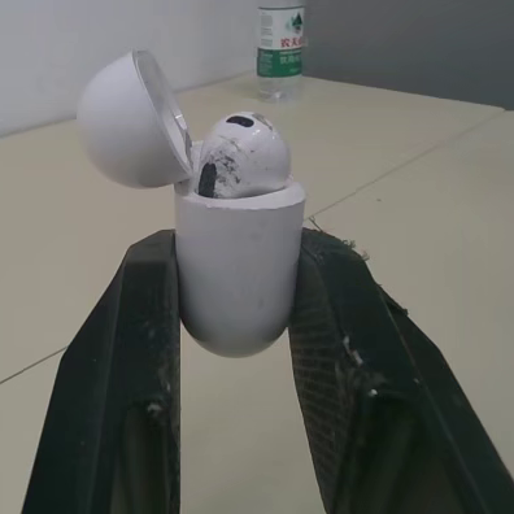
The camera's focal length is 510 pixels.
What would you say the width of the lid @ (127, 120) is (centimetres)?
1.5cm.
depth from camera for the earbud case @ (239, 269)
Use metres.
0.076m.
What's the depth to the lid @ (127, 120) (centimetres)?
7.2cm.
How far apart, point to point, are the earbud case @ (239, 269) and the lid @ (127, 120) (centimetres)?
2.7cm.
